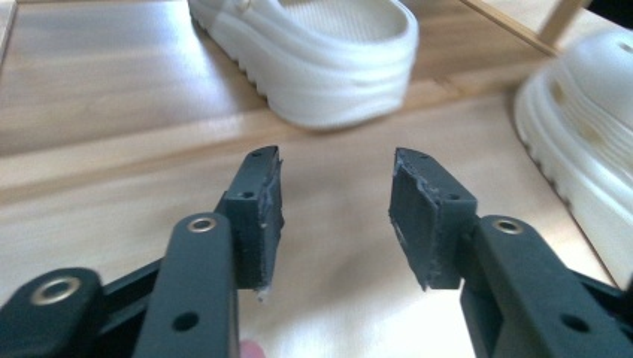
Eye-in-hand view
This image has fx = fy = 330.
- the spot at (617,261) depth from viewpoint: 0.16 m.
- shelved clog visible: Yep.
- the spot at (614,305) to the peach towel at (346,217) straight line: No peach towel in view.
